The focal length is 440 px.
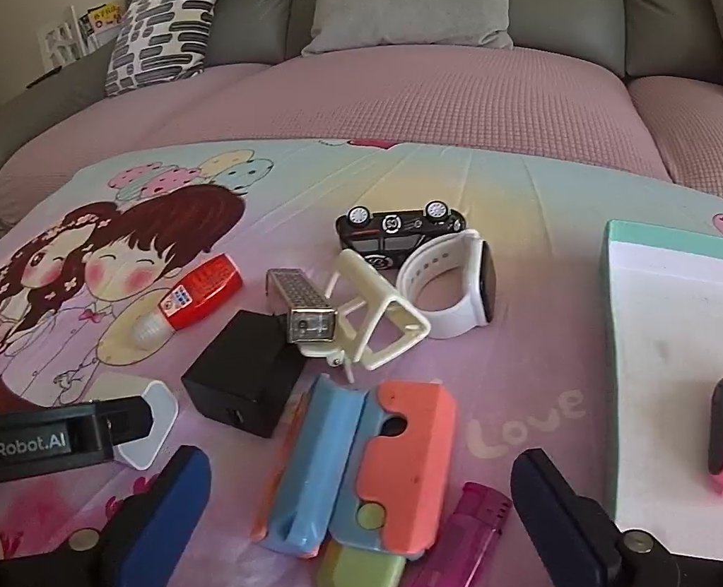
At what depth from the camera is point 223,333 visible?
0.20 metres

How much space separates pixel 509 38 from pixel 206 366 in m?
0.78

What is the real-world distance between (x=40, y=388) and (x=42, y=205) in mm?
372

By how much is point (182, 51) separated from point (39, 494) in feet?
3.56

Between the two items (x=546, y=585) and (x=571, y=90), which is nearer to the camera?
(x=546, y=585)

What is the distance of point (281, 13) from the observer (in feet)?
3.11

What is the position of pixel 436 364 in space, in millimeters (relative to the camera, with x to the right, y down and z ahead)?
(35, 33, 200)

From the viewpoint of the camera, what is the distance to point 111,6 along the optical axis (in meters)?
1.35

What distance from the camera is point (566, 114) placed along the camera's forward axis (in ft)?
1.41

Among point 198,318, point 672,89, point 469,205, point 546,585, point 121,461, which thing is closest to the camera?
point 546,585

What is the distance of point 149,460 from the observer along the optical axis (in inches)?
6.86

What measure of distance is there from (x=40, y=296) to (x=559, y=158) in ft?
1.61

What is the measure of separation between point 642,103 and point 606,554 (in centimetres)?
77.3

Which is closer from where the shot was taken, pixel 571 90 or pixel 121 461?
pixel 121 461

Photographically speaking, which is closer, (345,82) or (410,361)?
(410,361)

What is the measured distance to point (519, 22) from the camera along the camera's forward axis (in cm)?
70.1

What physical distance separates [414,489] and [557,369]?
0.303 ft

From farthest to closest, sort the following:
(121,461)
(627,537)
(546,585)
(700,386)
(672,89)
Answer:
1. (672,89)
2. (121,461)
3. (700,386)
4. (546,585)
5. (627,537)

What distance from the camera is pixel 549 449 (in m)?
0.16

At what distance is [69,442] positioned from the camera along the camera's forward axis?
0.367 ft

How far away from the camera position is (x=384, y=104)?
0.49 metres

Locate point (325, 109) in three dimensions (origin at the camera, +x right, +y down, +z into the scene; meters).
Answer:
(-0.044, -0.230, 0.508)

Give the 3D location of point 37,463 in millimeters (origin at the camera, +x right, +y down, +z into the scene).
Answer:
(-100, 50, 98)
